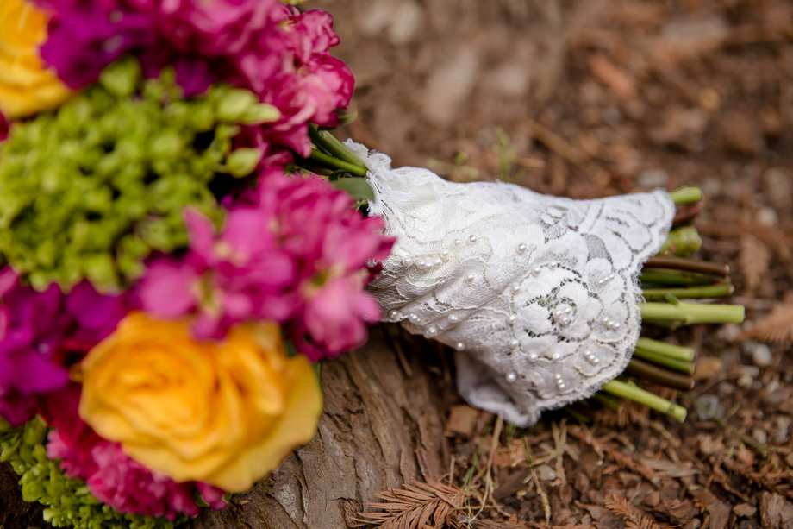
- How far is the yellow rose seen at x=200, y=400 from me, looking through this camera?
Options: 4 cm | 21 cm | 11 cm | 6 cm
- 21 cm
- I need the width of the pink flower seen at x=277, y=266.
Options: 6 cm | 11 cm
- 6 cm
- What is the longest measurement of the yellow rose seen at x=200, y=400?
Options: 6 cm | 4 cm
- 6 cm
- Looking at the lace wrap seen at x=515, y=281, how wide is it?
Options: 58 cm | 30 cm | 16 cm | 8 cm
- 8 cm
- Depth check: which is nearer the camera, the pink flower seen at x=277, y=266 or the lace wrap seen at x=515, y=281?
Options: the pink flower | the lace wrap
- the pink flower
